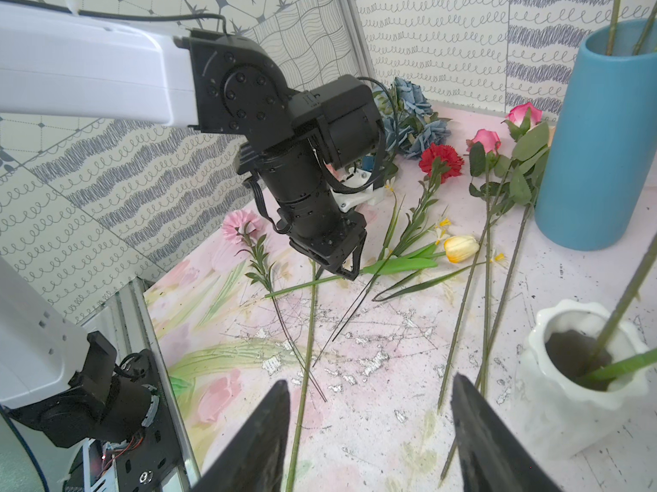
Measure the sideways offset of the small white vase from the jaws. Round it. Answer in a sentence.
Lining my fingers up with the small white vase takes a sideways move of 11 cm to the right.
In gripper-forward terms, how far away is the small white vase from the tips? Round it. Answer in a sentence.
Moving straight along its axis, the tool tip reaches the level of the small white vase after 4 cm.
Tell me whether the small white vase is above or below the gripper axis in the wrist view, and how far. Round it. Answer in a sentence.
In the tool frame, the small white vase's up/down displacement from the approach line is 7 cm down.
